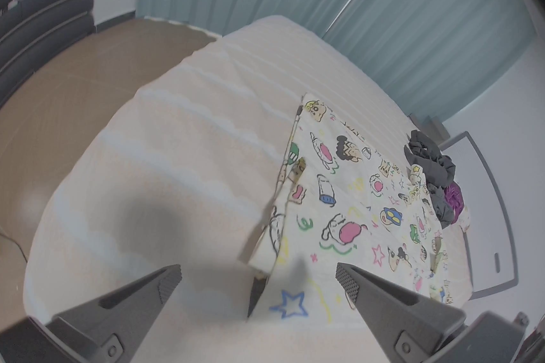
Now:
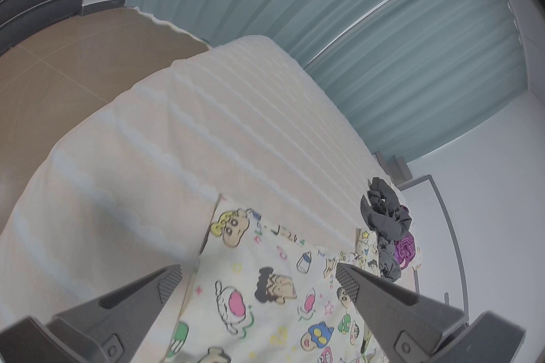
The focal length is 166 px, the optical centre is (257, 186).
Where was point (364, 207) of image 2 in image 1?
[408, 154]
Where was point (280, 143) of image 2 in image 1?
[324, 90]
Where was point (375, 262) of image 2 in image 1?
[427, 201]
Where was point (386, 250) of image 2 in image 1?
[436, 194]
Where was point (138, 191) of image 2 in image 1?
[229, 107]
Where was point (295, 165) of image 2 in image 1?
[341, 107]
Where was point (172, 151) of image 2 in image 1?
[247, 85]
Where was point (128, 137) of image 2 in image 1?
[209, 76]
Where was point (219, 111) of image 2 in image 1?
[270, 65]
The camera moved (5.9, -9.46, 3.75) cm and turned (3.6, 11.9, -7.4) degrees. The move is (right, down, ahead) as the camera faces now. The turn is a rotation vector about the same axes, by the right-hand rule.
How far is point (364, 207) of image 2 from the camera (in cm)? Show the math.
Match in image 1: (408, 154)
Lens distortion: too large to triangulate
Depth by eye ≈ 51.0 cm
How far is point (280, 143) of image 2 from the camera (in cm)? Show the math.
Match in image 1: (324, 90)
Lens distortion: too large to triangulate
Depth by eye ≈ 34.5 cm
